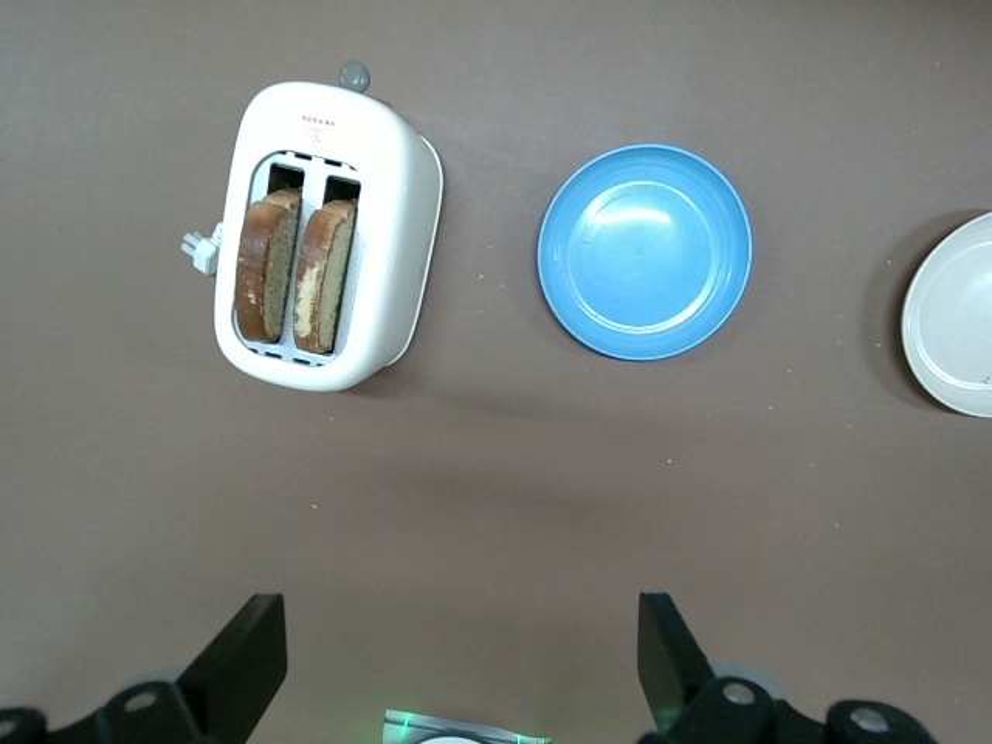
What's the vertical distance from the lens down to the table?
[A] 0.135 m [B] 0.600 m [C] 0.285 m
[B]
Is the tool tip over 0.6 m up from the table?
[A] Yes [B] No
[B]
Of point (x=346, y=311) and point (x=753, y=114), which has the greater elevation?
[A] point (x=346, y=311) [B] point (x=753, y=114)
[A]
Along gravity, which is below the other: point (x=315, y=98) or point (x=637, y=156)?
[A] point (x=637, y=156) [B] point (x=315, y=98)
[A]
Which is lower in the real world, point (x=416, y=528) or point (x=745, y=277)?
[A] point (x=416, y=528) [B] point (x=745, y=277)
[A]
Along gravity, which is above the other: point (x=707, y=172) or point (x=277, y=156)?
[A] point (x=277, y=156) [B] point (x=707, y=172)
[A]
